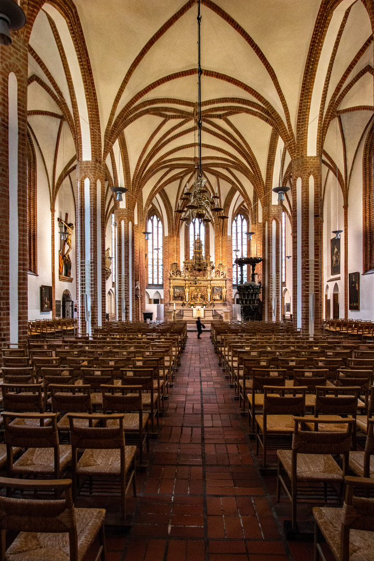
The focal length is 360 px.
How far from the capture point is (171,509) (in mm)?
2955

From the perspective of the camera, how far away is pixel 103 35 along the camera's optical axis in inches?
480

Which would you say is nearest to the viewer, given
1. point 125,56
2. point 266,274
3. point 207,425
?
point 207,425

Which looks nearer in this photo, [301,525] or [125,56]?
[301,525]

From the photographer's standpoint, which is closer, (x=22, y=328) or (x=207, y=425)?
(x=207, y=425)

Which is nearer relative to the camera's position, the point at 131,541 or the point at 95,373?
the point at 131,541

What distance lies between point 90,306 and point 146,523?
11482 millimetres

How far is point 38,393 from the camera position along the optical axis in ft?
12.9

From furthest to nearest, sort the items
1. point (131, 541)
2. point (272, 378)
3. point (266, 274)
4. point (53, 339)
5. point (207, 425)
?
point (266, 274), point (53, 339), point (207, 425), point (272, 378), point (131, 541)

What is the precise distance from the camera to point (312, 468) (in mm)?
2807

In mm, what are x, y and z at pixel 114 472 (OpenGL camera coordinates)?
(-550, -1446, -2695)

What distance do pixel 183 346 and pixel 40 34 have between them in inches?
465

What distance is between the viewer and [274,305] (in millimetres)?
21578

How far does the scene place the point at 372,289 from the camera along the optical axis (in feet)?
58.9

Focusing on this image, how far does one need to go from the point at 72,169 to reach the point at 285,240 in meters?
19.1

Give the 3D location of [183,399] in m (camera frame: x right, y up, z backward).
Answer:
(-0.07, -2.12, -6.37)

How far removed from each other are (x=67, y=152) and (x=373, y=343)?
61.7 ft

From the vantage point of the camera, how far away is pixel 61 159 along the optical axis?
21031mm

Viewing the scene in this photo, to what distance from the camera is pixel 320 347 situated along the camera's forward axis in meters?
7.86

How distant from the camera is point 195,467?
12.2 feet

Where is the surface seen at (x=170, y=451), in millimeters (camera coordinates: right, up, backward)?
(-190, -1980, -4152)

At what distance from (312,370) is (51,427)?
3.31m

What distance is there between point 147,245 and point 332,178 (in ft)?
57.1
